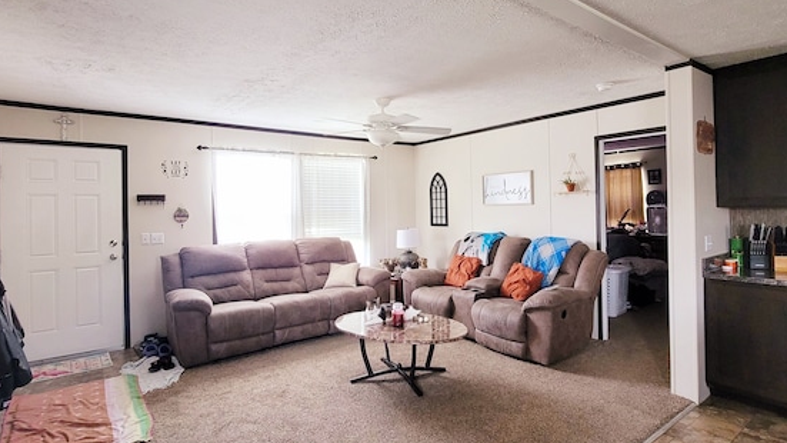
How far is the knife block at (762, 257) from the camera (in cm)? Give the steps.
Edges: (760, 240), (760, 271)
Actual size ~ 22.2 cm
Apparent size = 271 - 240 = 31 px
Focal length ~ 430 px
Distance = focal length * actual size / apparent size = 430 * 22.2 / 31 = 307.9 cm
